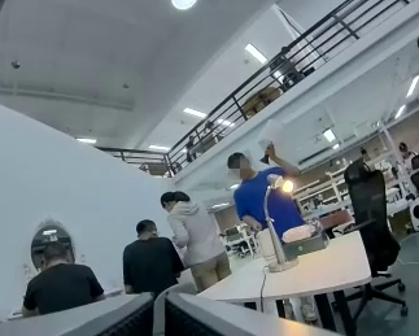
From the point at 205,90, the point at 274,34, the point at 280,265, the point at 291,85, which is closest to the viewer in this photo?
the point at 280,265

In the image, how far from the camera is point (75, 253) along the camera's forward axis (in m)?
1.58

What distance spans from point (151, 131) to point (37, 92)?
12.394ft

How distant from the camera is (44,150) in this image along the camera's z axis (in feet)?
5.94

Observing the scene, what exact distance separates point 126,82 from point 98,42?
1.54m

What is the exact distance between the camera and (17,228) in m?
1.21

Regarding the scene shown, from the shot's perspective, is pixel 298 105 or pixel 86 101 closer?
pixel 298 105

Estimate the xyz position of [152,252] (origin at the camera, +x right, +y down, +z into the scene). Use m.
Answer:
(-0.422, 0.647, 1.364)

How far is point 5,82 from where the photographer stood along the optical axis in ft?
10.92

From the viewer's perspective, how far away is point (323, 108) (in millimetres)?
3482

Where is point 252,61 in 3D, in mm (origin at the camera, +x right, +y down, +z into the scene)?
(1402, -3267, 5943)

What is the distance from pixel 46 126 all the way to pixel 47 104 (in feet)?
13.46

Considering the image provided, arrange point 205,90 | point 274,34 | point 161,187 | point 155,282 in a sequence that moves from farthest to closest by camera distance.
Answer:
point 205,90 → point 274,34 → point 161,187 → point 155,282

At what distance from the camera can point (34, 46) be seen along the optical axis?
319.8 centimetres

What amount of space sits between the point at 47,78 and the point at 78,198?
4562mm

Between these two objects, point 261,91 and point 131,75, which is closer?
point 261,91

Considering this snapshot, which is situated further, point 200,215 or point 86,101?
point 86,101

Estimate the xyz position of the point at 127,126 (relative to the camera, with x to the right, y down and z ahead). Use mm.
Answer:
(-2995, -1639, 6932)

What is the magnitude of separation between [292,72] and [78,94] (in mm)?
5597

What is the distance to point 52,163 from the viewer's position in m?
1.82

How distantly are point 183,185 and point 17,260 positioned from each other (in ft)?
13.58

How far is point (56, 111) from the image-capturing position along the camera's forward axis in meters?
4.98

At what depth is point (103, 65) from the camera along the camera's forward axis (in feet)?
15.16
